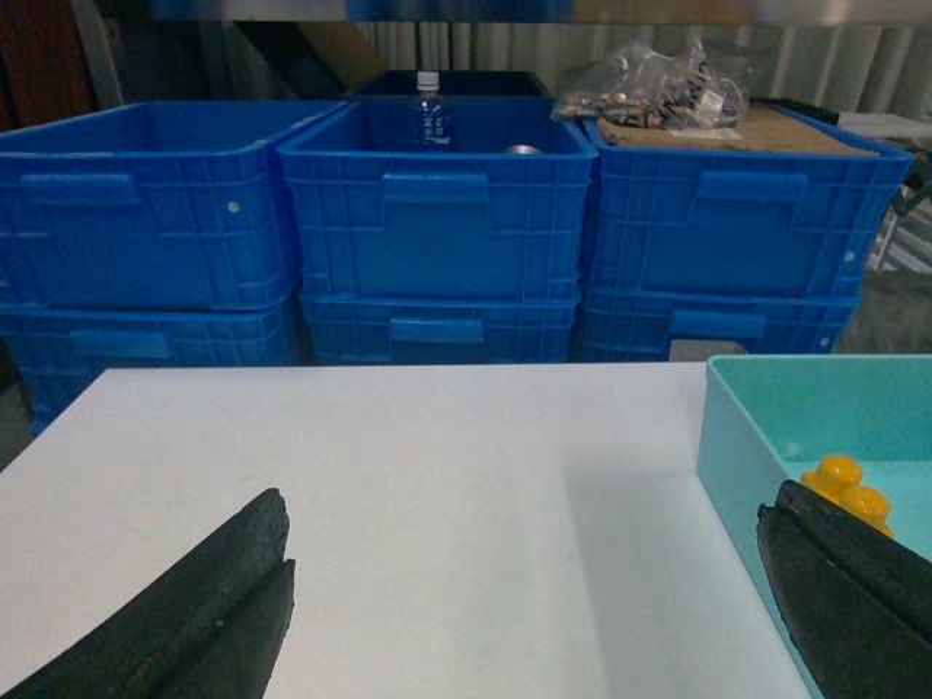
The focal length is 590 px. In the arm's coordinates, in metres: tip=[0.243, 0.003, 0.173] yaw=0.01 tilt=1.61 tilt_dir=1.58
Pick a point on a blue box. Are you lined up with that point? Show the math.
Blue box: at (728, 453)
Going straight down, the gripper lands: below the image
Error right in the image ≈ 0.168 m
Error up in the image ≈ 0.252 m
Image right, in the arm's axes = (cos(yaw), sin(yaw)) = (cos(0.01), sin(0.01)) = (1.000, 0.010)
Image up, in the arm's axes = (-sin(yaw), cos(yaw)) = (-0.010, 1.000)
Move = error right · image right + error up · image up = 0.168 · (1.000, 0.010) + 0.252 · (-0.010, 1.000) = (0.165, 0.254) m
New position = tip + move = (0.243, 0.003) + (0.165, 0.254) = (0.408, 0.257) m
Length of the move = √(0.165² + 0.254²) = 0.303 m
Lined up (within 0.02 m)? 0.303 ≥ 0.02, so no
